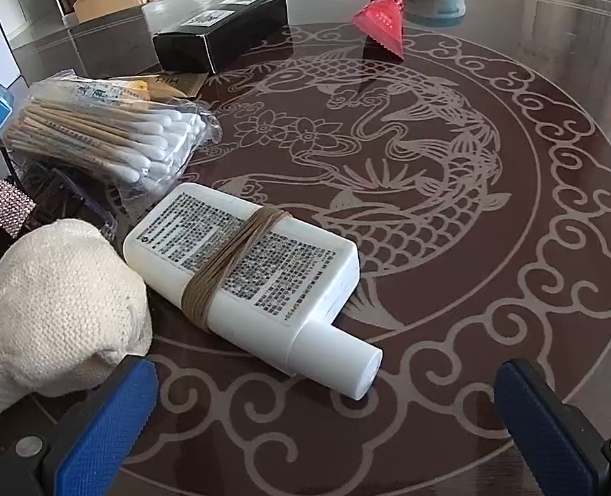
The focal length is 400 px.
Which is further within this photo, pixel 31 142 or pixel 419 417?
pixel 31 142

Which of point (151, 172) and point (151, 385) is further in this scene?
point (151, 172)

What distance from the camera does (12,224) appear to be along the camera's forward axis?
0.155m

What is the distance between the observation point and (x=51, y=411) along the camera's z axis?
0.409 feet

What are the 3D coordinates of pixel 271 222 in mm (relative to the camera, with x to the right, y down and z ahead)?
(-12, -9, 141)

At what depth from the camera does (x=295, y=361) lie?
0.110 metres

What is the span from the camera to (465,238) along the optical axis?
15.0cm

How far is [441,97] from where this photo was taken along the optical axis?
214 millimetres

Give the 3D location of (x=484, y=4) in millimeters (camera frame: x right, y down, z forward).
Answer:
(176, -243, 319)

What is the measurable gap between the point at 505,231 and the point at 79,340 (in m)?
0.157

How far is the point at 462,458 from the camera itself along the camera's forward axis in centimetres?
10.1

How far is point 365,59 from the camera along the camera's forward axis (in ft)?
0.829

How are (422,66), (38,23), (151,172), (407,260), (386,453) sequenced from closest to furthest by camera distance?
1. (386,453)
2. (407,260)
3. (151,172)
4. (422,66)
5. (38,23)

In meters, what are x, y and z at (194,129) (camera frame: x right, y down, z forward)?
(-0.053, -0.056, 0.181)

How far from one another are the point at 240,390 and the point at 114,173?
0.114 metres

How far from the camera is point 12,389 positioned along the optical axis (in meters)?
0.104

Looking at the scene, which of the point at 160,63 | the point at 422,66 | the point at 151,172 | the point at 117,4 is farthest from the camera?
the point at 117,4

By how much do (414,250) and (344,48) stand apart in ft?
0.611

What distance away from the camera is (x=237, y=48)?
272mm

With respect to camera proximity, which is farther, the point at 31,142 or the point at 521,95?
the point at 521,95

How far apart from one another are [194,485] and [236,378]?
1.53 inches

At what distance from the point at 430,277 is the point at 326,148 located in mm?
87

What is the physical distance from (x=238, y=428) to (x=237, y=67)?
0.795 ft
